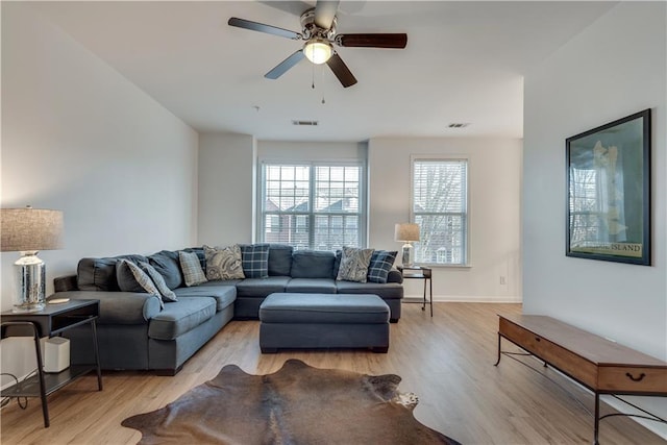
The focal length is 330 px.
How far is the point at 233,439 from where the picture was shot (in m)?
1.84

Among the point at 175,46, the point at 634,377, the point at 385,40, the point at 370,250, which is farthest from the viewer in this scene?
the point at 370,250

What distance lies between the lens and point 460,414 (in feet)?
7.02

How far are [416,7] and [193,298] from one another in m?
3.14

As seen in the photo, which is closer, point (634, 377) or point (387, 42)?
point (634, 377)

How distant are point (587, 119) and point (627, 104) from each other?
0.34 m

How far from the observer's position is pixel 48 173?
250 cm

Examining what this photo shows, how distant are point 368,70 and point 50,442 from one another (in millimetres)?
3506

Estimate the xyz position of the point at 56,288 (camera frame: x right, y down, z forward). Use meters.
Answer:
(-2.20, 0.52, 2.62)

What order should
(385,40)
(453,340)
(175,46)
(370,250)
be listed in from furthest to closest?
(370,250) > (453,340) > (175,46) > (385,40)

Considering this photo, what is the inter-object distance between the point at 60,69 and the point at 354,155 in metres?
4.09

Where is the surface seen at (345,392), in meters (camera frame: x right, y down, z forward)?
(0.09, 1.23, 2.39)

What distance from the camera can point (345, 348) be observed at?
331cm

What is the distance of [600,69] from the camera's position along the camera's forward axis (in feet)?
7.70

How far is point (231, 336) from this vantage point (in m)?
3.63

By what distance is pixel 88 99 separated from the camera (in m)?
2.89

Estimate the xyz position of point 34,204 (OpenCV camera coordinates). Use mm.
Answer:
(-2166, -129, 2385)

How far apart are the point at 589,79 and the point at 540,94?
57 centimetres

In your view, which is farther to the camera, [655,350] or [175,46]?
[175,46]

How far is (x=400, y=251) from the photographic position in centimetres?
548

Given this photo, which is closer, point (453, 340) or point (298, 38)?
point (298, 38)

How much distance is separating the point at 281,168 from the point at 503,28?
4.04m

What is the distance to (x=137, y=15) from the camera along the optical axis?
7.65ft
